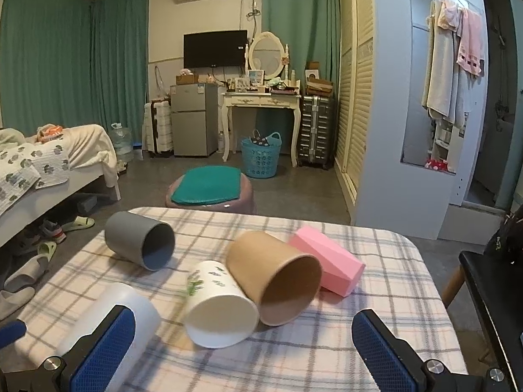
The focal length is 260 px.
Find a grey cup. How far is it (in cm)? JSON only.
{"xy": [137, 238], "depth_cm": 33.0}
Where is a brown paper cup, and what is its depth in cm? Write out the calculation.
Pixel: (288, 291)
Opposite edges: (251, 231), (302, 310)
Apparent size = sqrt((302 - 251)^2 + (310 - 231)^2) = 94 px
Physical size: about 11.1 cm
Depth = focal length * physical size / apparent size = 260 * 11.1 / 94 = 30.7 cm
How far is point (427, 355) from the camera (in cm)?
22.2
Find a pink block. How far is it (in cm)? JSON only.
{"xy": [342, 270], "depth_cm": 29.3}
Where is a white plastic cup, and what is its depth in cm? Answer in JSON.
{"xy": [219, 316], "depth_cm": 24.2}
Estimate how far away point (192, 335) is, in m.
0.242
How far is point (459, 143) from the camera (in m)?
1.016
